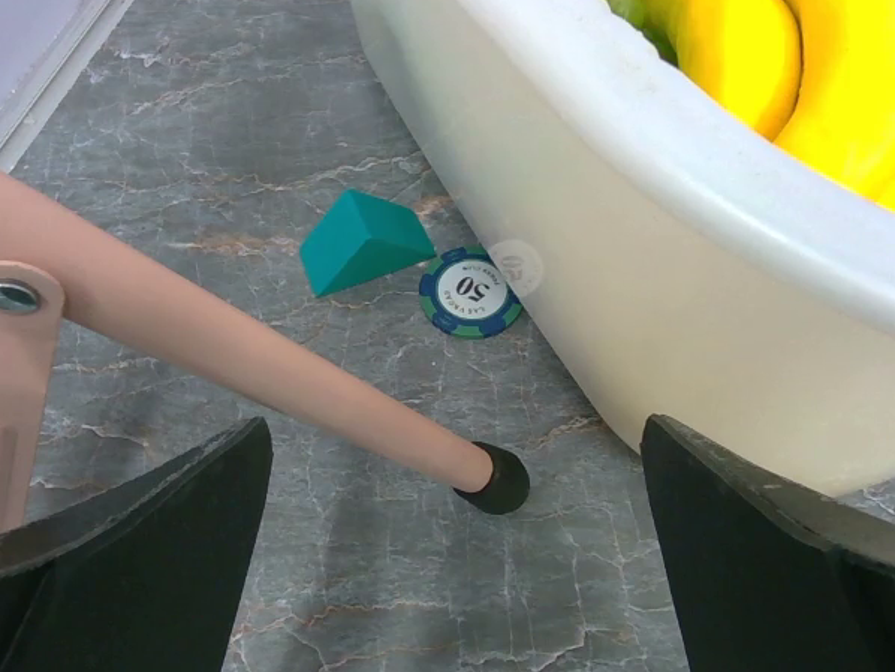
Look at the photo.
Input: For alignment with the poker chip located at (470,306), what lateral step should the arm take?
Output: Right by 0.4 cm.
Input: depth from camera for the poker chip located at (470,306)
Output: Approx. 23.9 cm.
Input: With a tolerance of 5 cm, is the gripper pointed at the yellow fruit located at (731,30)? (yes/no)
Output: No.
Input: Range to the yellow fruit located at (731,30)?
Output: Approx. 19.6 cm.
